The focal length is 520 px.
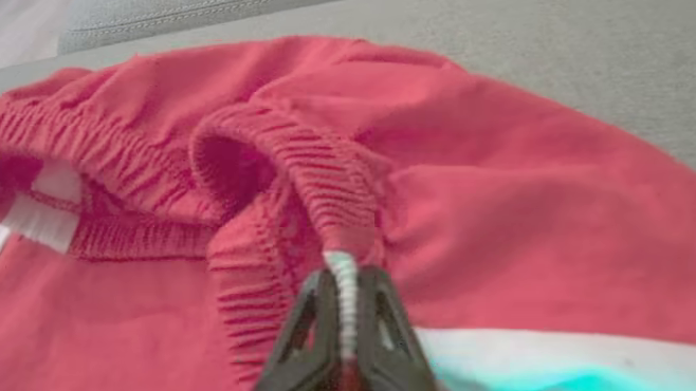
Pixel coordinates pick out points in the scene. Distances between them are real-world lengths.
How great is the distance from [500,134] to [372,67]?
41 millimetres

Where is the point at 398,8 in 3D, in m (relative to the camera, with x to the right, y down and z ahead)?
(0.027, -0.102, 0.296)

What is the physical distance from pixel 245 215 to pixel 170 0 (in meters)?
0.437

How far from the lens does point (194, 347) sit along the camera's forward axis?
134 millimetres

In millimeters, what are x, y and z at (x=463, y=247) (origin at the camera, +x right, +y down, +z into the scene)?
(25, 11, 112)

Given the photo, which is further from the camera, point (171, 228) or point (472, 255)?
point (171, 228)

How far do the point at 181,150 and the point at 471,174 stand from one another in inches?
3.23

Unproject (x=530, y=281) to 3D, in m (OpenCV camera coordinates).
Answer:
(0.039, 0.019, 0.112)

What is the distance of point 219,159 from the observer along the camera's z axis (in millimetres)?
137

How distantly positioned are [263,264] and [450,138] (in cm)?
5.8

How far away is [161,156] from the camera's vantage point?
14.8 centimetres

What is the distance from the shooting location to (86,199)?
15.7 centimetres

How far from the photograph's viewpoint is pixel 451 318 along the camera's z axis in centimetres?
11.1

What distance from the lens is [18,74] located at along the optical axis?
1.076 ft

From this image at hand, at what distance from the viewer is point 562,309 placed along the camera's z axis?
0.109 meters

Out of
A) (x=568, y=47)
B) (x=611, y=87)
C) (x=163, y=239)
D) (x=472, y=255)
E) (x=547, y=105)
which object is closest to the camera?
(x=472, y=255)

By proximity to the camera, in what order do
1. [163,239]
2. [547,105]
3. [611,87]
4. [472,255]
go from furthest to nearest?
[611,87], [163,239], [547,105], [472,255]

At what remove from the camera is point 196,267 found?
0.154m

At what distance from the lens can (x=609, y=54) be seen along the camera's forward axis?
220 mm

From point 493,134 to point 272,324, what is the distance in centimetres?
7.4

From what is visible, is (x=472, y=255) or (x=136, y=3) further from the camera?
(x=136, y=3)

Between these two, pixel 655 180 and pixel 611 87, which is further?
pixel 611 87

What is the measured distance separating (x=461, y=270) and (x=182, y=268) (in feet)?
0.282
